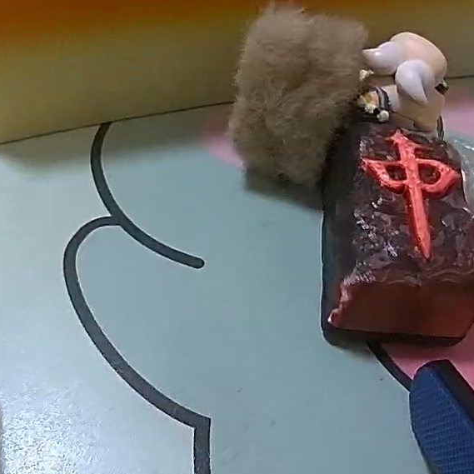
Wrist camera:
Would a person carrying the orange box at pixel (63, 38) over to the tan plush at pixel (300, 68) have to move it toward the right or the left side of the photo?
A) right
B) left
Answer:
A)
Suppose the fingers open to 60 millimetres. Is the tan plush too wide to slip between them?
A) No
B) Yes
Answer:
A)
